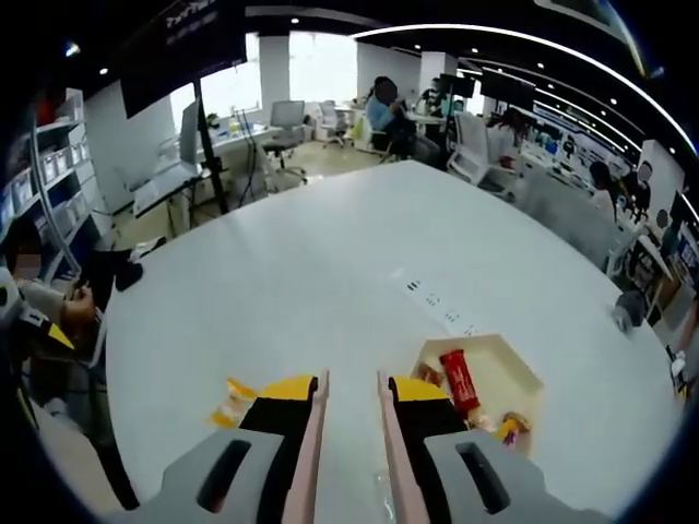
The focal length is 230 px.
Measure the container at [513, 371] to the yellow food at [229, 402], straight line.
Roughly 37.2 cm in a straight line.

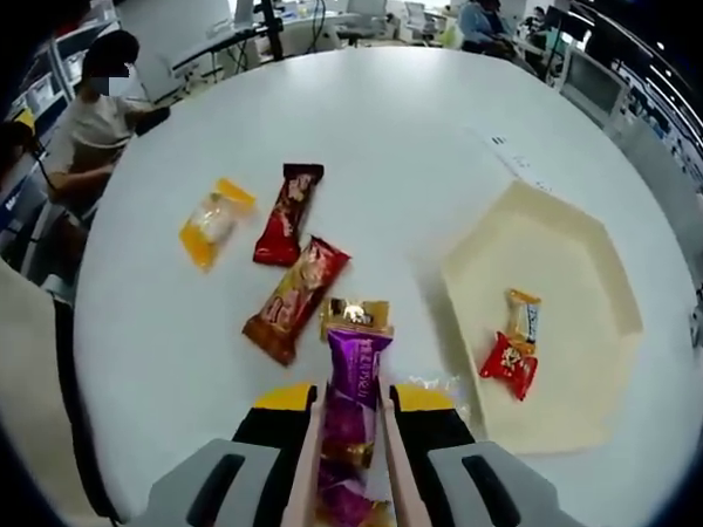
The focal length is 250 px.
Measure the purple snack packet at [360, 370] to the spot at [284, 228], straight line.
Roughly 11.1 cm in a straight line.

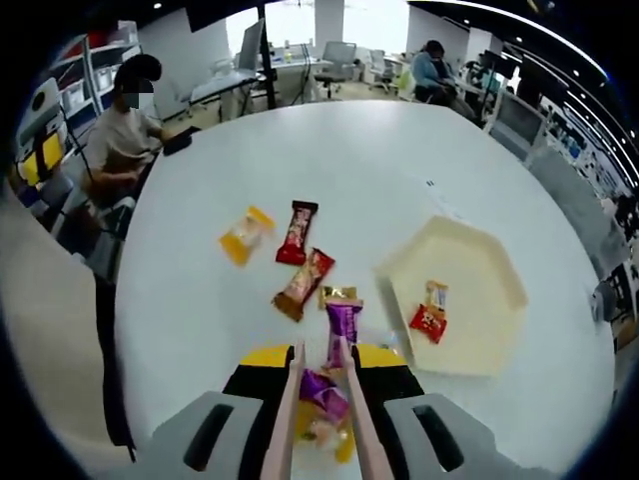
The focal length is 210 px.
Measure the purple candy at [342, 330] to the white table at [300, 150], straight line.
Roughly 35.3 cm in a straight line.

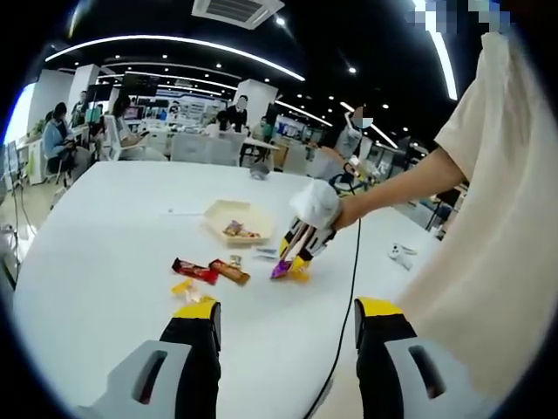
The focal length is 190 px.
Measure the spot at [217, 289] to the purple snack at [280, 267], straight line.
Roughly 14.9 cm in a straight line.

